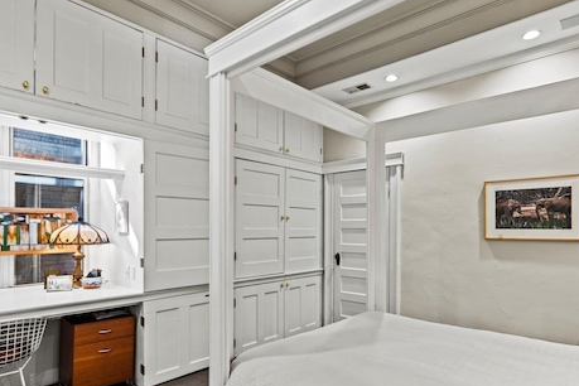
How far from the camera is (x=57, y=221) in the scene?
325 cm

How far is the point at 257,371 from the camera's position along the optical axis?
1691mm

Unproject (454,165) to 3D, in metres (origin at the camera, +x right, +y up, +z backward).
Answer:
(1.47, 0.24, -3.41)

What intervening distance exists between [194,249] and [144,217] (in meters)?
0.53

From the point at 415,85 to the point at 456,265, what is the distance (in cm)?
172

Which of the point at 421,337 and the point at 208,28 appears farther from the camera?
the point at 208,28

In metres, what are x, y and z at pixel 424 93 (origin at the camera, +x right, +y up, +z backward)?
(1.27, 0.92, -3.66)

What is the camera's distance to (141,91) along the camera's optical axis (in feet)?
10.1

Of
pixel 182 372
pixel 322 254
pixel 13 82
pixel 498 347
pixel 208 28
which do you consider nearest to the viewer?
pixel 498 347

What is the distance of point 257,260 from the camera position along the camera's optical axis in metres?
3.74

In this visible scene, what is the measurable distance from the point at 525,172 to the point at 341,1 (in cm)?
238

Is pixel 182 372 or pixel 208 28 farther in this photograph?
pixel 208 28

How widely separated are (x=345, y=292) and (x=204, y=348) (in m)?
1.66

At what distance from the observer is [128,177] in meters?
3.23

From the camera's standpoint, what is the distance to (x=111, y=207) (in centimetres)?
341

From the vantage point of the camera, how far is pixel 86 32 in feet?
9.18

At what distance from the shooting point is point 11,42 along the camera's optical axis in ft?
8.13

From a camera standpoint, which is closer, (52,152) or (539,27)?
(539,27)

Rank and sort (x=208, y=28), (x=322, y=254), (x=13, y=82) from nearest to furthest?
(x=13, y=82)
(x=208, y=28)
(x=322, y=254)

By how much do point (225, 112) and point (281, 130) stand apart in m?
2.16

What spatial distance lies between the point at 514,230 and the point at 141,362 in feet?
10.3

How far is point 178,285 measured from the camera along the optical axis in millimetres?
3191

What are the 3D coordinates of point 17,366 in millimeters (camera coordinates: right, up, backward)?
(-1976, -1265, -2795)
